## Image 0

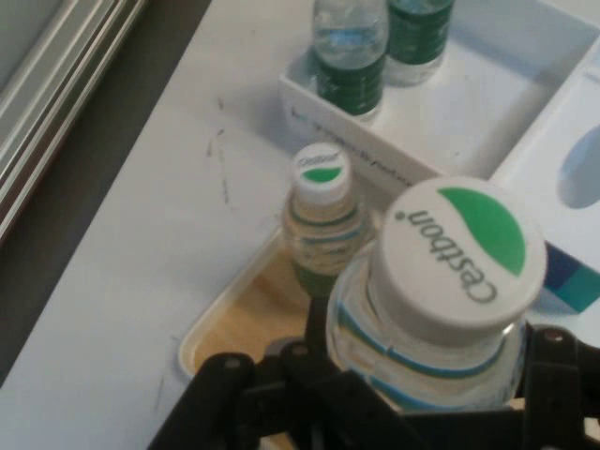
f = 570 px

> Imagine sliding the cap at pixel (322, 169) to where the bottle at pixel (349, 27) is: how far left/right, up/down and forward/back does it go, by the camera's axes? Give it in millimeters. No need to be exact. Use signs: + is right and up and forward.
(+24, +116, +114)
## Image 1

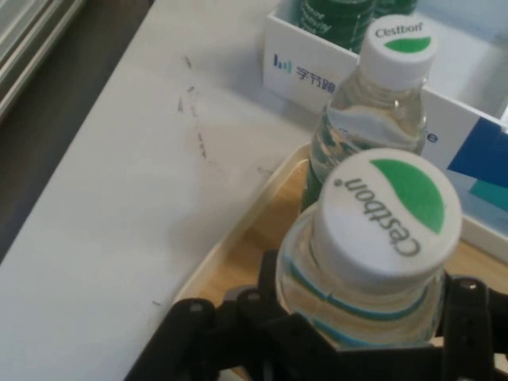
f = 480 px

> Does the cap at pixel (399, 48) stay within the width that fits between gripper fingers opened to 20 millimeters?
no
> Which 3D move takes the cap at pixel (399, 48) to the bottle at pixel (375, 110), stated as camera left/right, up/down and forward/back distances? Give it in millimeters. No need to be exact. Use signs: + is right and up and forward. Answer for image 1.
(-6, -24, +19)
